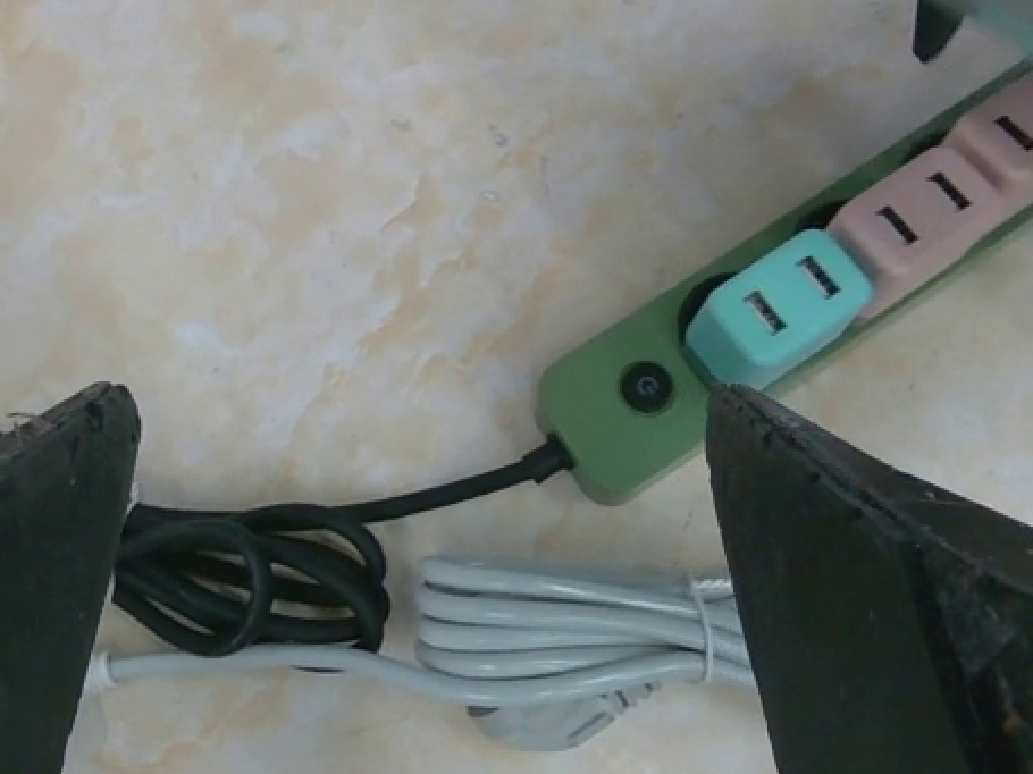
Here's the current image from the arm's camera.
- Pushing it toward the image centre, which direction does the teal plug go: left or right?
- Left.
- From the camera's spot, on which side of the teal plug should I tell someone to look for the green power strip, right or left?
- Left.
